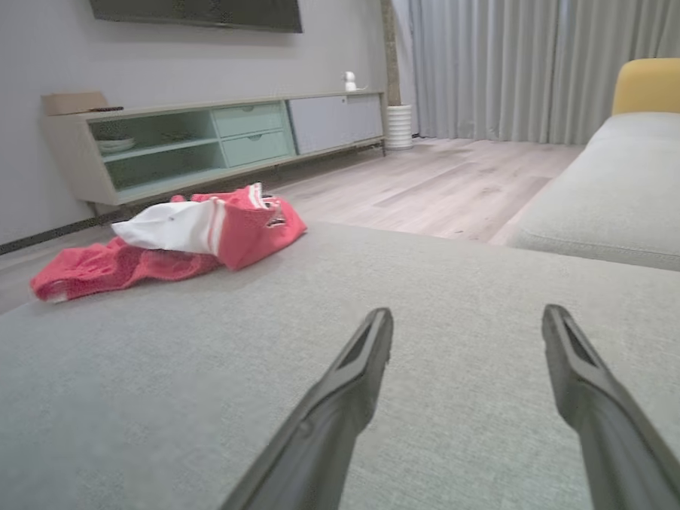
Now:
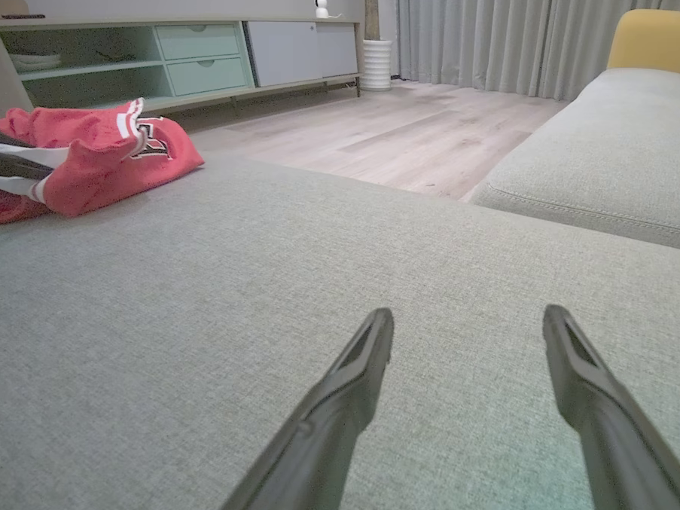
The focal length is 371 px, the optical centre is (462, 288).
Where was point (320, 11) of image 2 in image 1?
[349, 85]
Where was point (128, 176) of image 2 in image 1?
[265, 241]
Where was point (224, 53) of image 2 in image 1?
[269, 128]
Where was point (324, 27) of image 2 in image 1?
[354, 99]
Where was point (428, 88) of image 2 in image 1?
[447, 143]
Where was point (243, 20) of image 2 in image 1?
[286, 99]
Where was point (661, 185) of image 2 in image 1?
[667, 222]
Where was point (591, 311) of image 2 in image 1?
[617, 315]
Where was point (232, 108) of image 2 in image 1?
[274, 174]
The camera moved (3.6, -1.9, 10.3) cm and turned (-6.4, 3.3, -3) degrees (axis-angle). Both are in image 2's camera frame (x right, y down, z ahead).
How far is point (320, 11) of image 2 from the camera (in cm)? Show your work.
Same point in image 1: (349, 85)
Lens distortion: small
Corrected for the turn = (349, 85) rotated by (6.4, -3.3, 3) degrees = (329, 16)
Parallax in x = 329 − 320 = 9 px, too small to triangulate
Depth by eye ≈ 244.5 cm
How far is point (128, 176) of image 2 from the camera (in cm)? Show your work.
Same point in image 1: (265, 241)
Lens distortion: too large to triangulate
Depth by eye ≈ 30.7 cm
